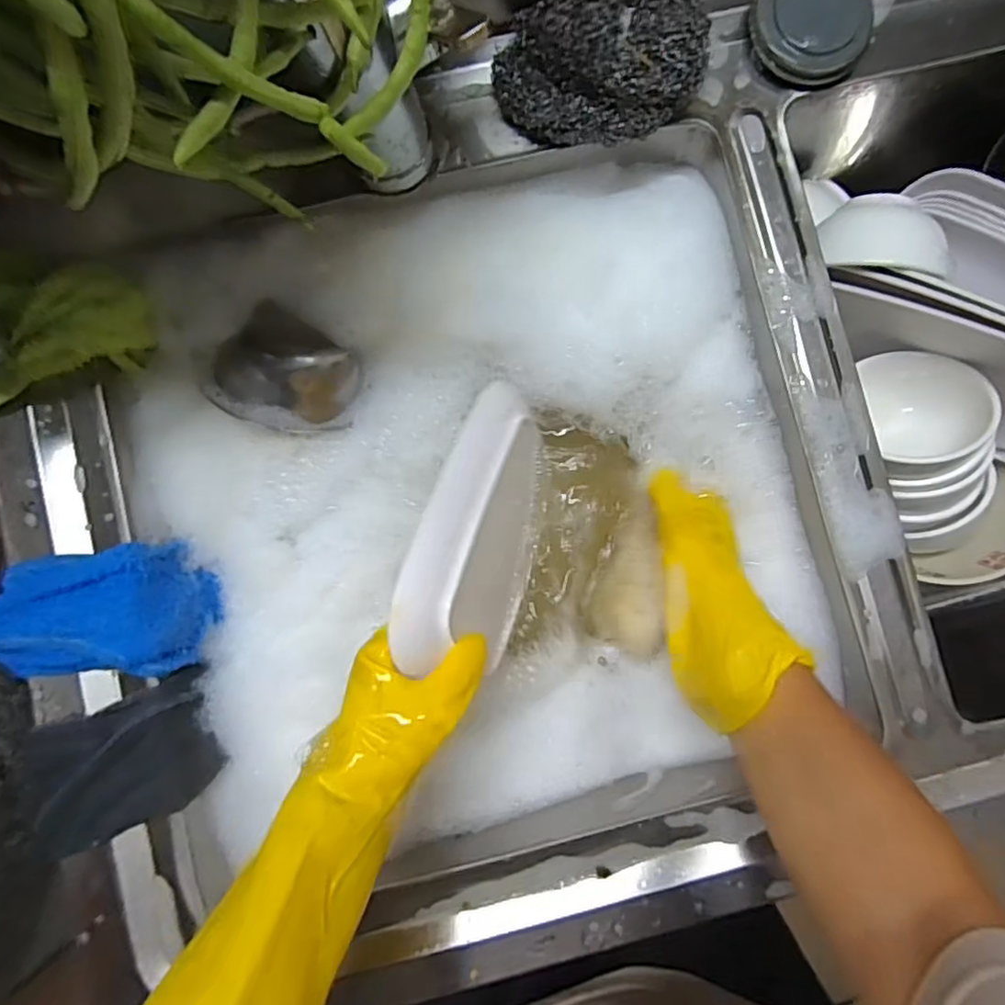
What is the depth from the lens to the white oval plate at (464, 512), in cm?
40.9
